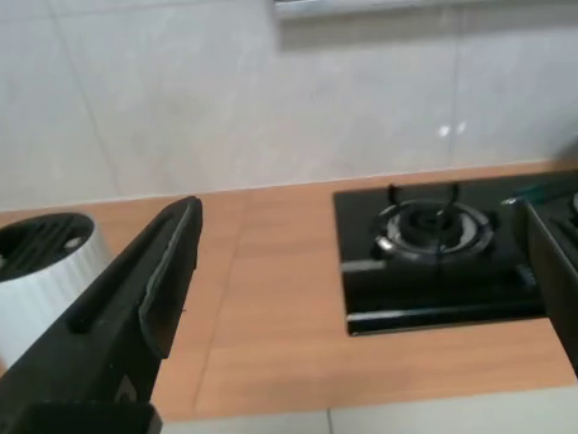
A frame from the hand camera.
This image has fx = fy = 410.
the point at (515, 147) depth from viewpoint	0.918 meters
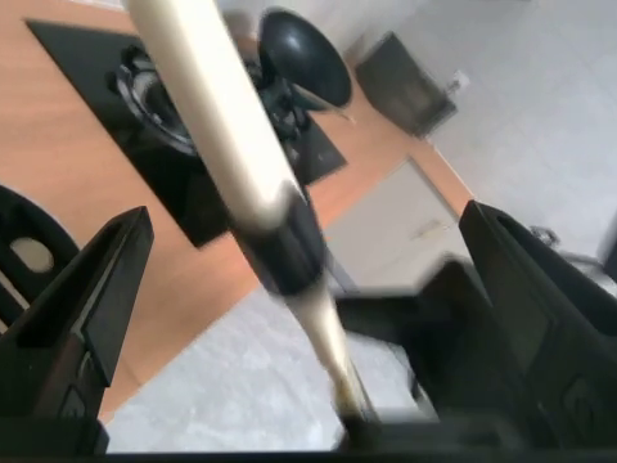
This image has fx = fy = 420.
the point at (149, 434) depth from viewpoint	1.190 meters
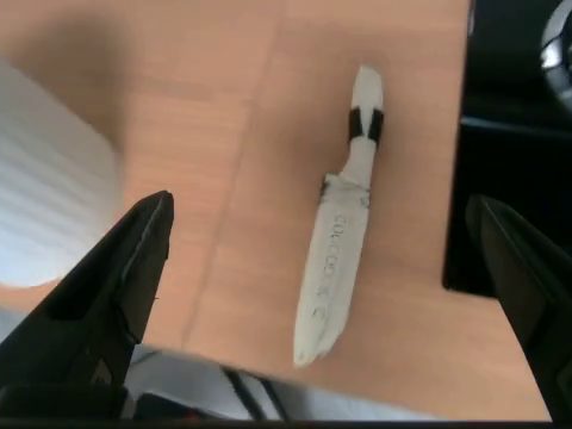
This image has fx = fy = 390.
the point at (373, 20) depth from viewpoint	0.425 meters
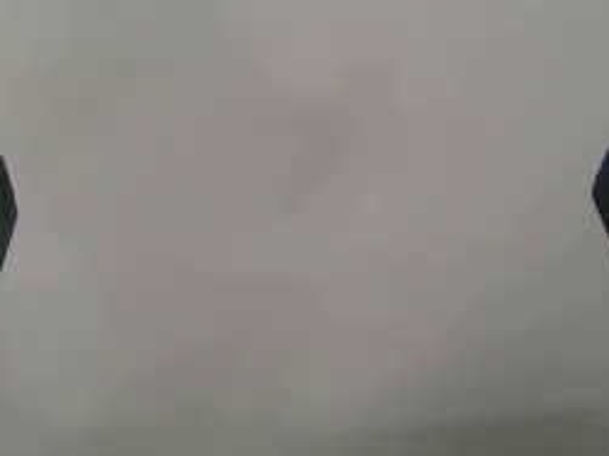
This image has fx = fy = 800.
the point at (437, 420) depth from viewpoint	0.457 meters
